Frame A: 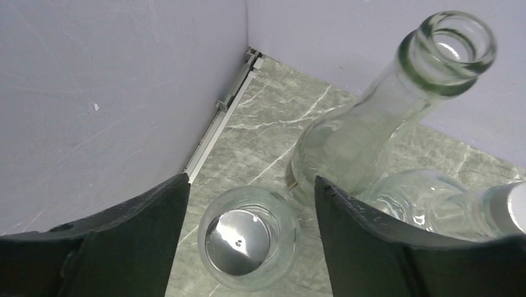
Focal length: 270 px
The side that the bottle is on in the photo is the right.
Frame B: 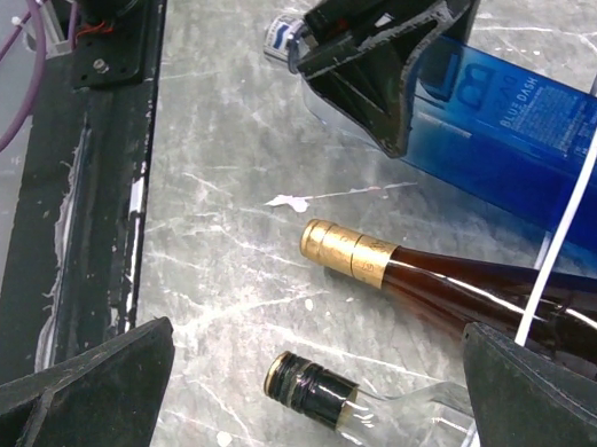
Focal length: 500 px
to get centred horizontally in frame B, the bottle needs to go left.
